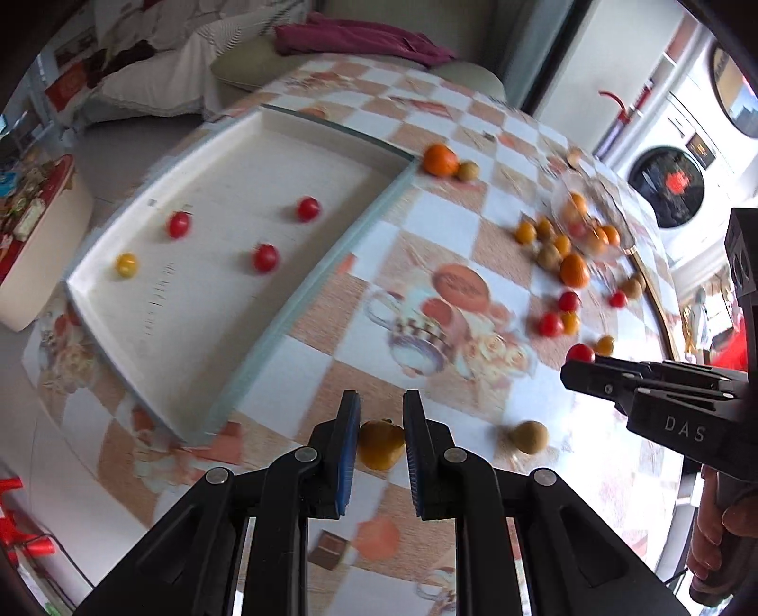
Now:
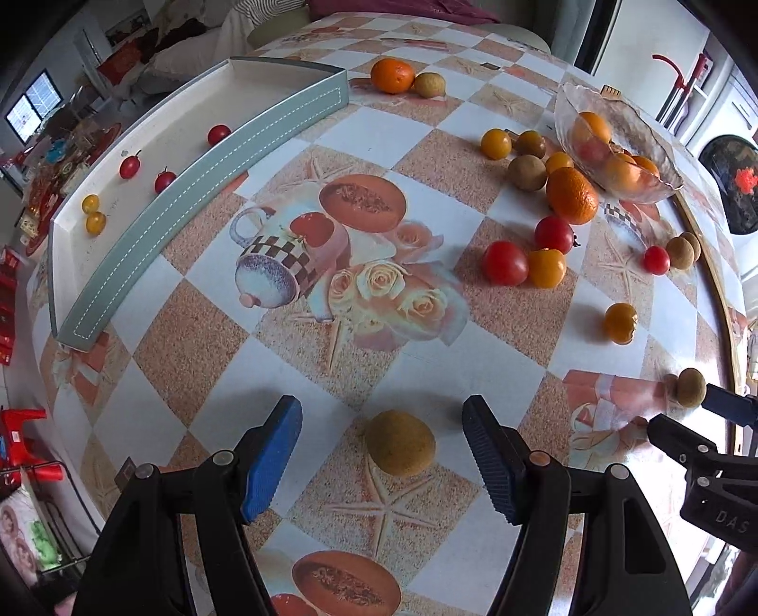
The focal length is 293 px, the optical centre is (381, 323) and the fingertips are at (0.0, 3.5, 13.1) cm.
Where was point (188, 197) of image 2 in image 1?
[318, 281]
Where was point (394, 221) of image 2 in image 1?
[485, 302]
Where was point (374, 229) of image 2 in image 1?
[476, 309]
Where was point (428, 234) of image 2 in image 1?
[506, 311]
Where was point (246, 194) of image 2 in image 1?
[364, 277]
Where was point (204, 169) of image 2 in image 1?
[334, 255]
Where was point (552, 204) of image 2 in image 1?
[562, 277]
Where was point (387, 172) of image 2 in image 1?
[468, 261]
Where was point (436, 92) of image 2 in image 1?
[471, 177]
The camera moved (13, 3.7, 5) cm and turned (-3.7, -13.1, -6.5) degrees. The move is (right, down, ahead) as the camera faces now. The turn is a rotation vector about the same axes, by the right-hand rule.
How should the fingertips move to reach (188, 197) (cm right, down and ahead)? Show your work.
Match in image 1: (318, 281)
Lens distortion: too large to triangulate
Depth by eye ≈ 14.4 cm
Right of the camera ≈ -12.3 cm
Down from the camera ≈ -8.1 cm
Offset = (right, down, depth) - fingertips = (-12.3, -8.1, 14.4) - (0.0, 3.5, 13.1) = (-12.3, -11.6, 1.3) cm
Is that point where the fingertips would close? no
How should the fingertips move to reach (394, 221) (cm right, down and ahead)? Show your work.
Match in image 1: (485, 302)
Lens distortion: small
Without the rotation = (485, 302) rotated by (3.7, 13.1, 6.5) degrees = (573, 297)
Shift in x = 573 - 394 = 179 px
Pixels from centre = 573 - 381 = 192 px
Depth = (focal length · move right - pixels from centre · move ahead) / shift = (293 · 13 - 192 · 5) / 179 = (3809 - 960) / 179 = 2849 / 179 = 15.9 cm
Right of the camera ≈ 0.7 cm
Down from the camera ≈ -5.8 cm
Offset = (right, down, depth) - fingertips = (0.7, -5.8, 15.9) - (0.0, 3.5, 13.1) = (0.7, -9.3, 2.8) cm
Is that point where the fingertips would close? no
